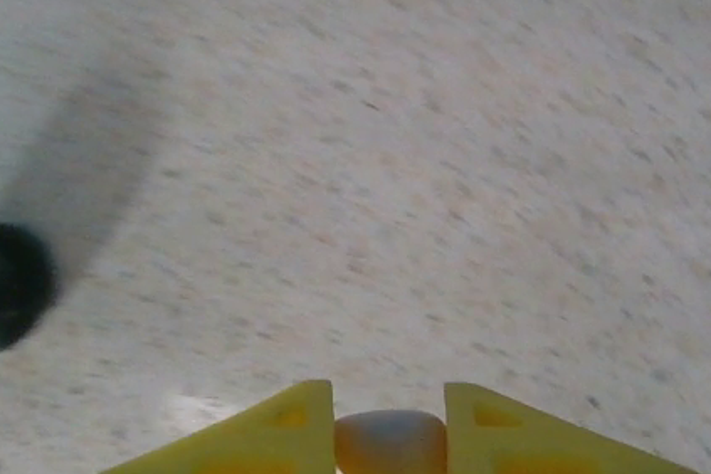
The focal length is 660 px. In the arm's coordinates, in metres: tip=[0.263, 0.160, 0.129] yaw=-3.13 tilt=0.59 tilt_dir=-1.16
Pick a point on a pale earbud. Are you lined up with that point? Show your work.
Pale earbud: at (397, 463)
Spot straight below the gripper: (392, 419)
Gap right in the image ≈ 0.003 m
Gap up in the image ≈ -0.003 m
Image right, in the arm's axes = (cos(yaw), sin(yaw)) = (cos(-3.13), sin(-3.13)) = (-1.000, -0.012)
Image up, in the arm's axes = (-sin(yaw), cos(yaw)) = (0.012, -1.000)
Move = gap right * image right + gap up * image up = 0.003 * (-1.000, -0.012) + (-0.003) * (0.012, -1.000) = (-0.003, 0.003) m
Target = tip + move = (0.263, 0.160) + (-0.003, 0.003) = (0.260, 0.163) m
Distance to move = sqrt((-0.003)^2 + 0.003^2) = 0.004 m
Lined up (within 0.02 m)? 0.004 < 0.02, so yes
